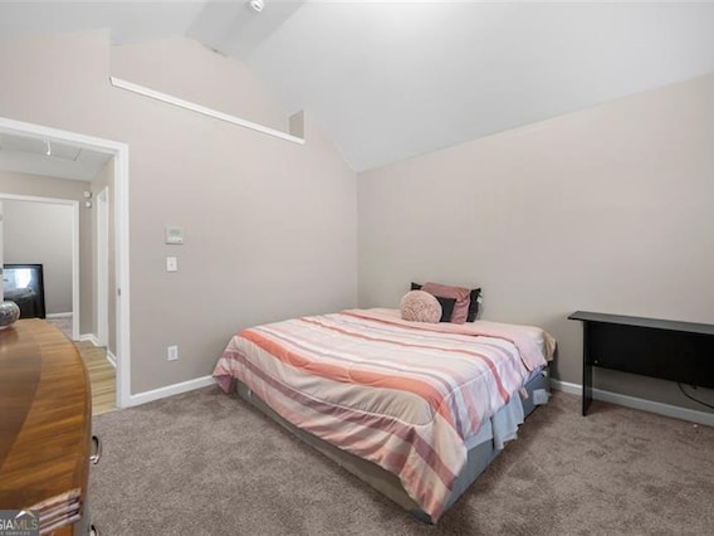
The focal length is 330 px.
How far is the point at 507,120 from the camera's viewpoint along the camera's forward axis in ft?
9.85

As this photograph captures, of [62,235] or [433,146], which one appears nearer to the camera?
[433,146]

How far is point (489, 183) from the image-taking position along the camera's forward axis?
323cm

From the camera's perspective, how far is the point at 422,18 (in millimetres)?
2513

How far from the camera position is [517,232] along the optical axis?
3.06 m

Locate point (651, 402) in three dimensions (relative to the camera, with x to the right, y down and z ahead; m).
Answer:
(2.22, 1.01, 2.41)

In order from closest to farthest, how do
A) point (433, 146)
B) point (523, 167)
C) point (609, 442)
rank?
point (609, 442) < point (523, 167) < point (433, 146)

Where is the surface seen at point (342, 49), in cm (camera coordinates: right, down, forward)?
(-13, -201, 300)

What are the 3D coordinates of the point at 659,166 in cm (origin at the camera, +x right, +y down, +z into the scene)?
(223, -75, 236)

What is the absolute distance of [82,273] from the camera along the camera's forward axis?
15.4ft

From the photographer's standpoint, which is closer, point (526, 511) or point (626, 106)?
point (526, 511)

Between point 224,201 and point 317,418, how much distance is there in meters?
2.24

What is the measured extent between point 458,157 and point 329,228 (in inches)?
67.7

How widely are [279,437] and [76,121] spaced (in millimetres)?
2688

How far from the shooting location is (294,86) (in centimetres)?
362

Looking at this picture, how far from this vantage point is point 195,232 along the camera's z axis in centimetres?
299

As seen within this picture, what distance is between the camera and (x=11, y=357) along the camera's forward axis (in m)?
1.01

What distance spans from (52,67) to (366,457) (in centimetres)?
327

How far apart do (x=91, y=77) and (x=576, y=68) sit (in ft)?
12.0

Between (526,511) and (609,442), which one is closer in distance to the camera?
(526,511)

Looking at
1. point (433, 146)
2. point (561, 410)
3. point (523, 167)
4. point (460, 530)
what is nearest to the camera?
point (460, 530)

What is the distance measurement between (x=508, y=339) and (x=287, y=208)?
259 cm

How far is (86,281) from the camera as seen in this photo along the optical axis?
15.3 ft
